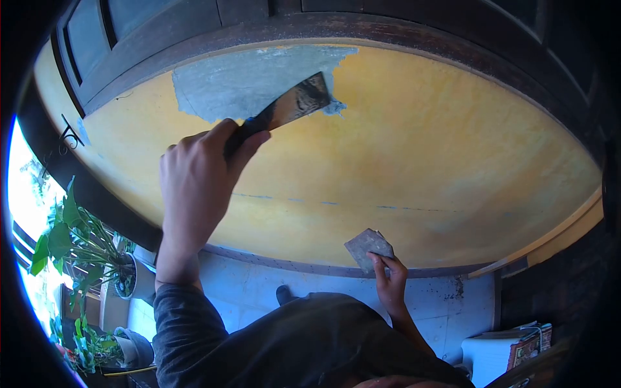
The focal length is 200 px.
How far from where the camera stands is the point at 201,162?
0.525ft

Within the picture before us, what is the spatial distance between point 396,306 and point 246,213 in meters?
0.474

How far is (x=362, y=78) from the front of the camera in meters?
0.198

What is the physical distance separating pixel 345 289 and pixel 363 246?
1.142m

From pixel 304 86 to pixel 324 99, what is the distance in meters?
0.034

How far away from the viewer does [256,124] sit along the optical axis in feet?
0.687

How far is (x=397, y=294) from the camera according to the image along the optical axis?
13.74 inches

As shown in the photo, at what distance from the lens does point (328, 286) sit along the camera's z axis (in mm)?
1397

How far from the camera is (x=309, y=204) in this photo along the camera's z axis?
48.6cm

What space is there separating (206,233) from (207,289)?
171.7cm

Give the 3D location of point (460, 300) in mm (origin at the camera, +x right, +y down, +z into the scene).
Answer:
(1201, 927, 1090)

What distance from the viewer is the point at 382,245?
401 mm

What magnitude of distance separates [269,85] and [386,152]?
202mm

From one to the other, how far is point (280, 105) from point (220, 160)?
0.091 meters

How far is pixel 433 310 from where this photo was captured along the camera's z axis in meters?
1.128

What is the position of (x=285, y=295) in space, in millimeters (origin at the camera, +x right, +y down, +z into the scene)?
(-236, 893, 1461)

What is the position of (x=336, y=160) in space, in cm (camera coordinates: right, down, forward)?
(3.9, -4.6, 33.6)

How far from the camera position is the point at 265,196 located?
1.580 ft
